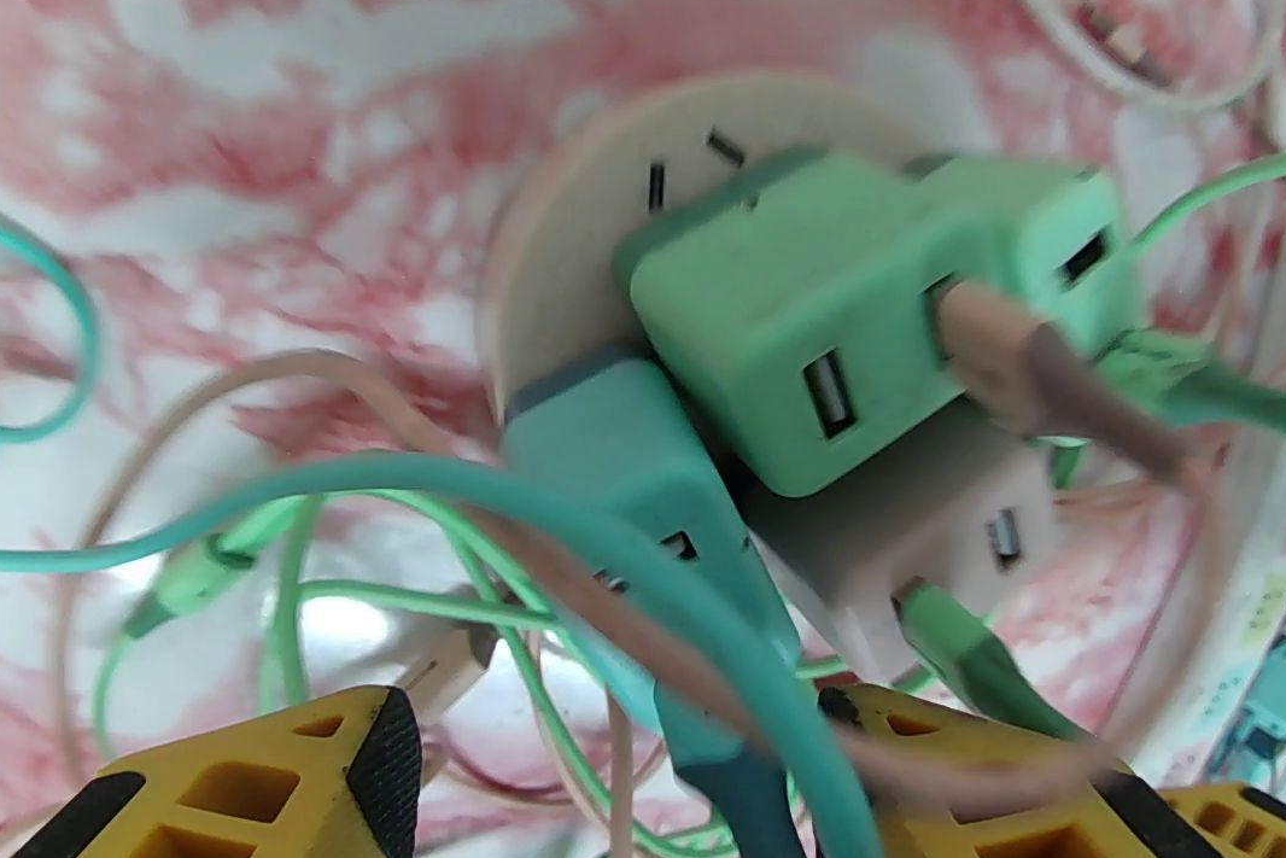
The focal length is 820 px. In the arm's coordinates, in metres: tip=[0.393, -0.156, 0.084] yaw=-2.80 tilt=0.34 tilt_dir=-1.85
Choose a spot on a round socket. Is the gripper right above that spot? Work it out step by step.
Round socket: pixel (573, 209)
Going straight down, the gripper lands at: (490, 474)
Gap right in the image ~ 0.011 m
Gap up in the image ~ 0.055 m
Image right, in the arm's axes = (cos(yaw), sin(yaw)) = (cos(-2.80), sin(-2.80)) = (-0.942, -0.335)
Image up, in the arm's axes = (-sin(yaw), cos(yaw)) = (0.335, -0.942)
Move = gap right * image right + gap up * image up = 0.011 * (-0.942, -0.335) + 0.055 * (0.335, -0.942) = (0.008, -0.055) m
New position = tip + move = (0.393, -0.156) + (0.008, -0.055) = (0.401, -0.211) m
Distance to move = sqrt(0.008**2 + (-0.055)**2) = 0.056 m
Lined up (within 0.02 m)? 0.056 >= 0.02, so no
